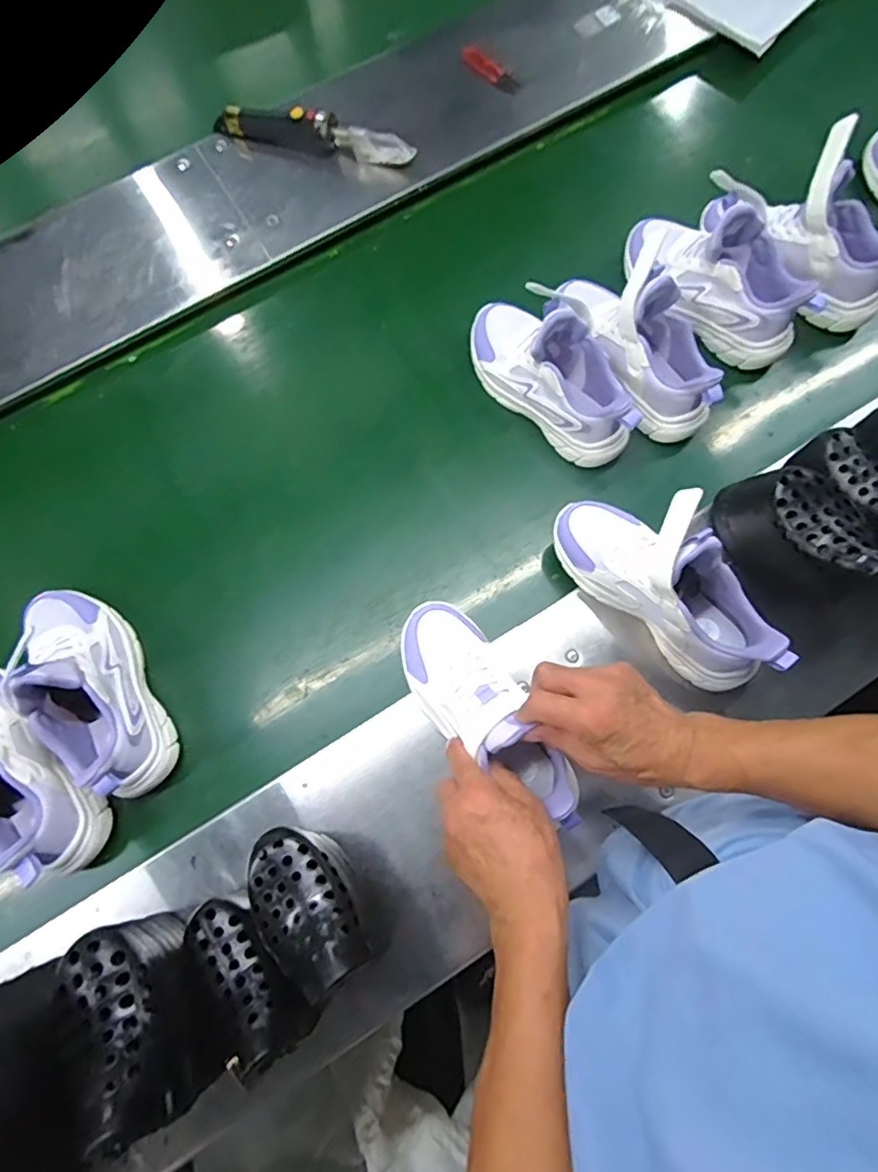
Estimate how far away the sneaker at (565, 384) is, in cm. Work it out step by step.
Edges: (501, 302), (602, 467)
Physical size parallel to the image plane: about 21.9 cm
Size in pixels = sqrt((602 - 501)^2 + (467 - 302)^2) = 193 px
Focal length: about 570 px
Depth = focal length * physical size / size in pixels = 570 * 21.9 / 193 = 64.7 cm
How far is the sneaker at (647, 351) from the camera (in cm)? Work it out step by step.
Edges: (591, 282), (673, 443)
Physical size parallel to the image plane: about 20.0 cm
Size in pixels = sqrt((673 - 591)^2 + (443 - 282)^2) = 181 px
Depth = focal length * physical size / size in pixels = 570 * 20.0 / 181 = 63.0 cm
